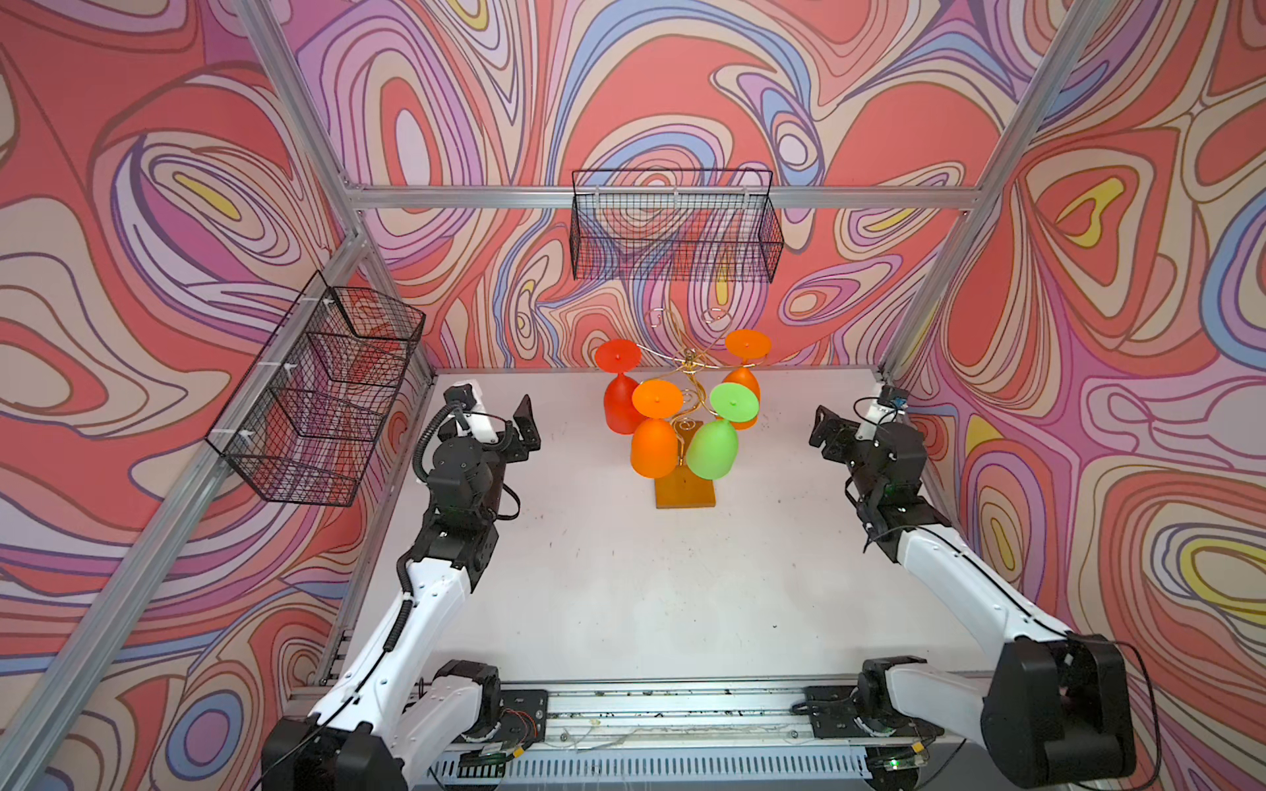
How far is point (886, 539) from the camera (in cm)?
62.6
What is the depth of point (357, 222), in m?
0.936
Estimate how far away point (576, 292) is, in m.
1.112
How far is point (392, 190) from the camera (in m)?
0.914
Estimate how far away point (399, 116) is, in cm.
83.7
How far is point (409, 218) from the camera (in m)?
0.968
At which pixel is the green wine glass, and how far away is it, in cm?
(712, 446), 80.4 cm
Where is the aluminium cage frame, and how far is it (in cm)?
(125, 600), 49.5 cm
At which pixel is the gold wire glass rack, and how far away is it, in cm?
(681, 490), 100.1 cm
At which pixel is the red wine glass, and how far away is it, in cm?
(620, 355), 78.7 cm
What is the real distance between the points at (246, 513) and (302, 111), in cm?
64.6
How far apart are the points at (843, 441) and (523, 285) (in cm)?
75.7
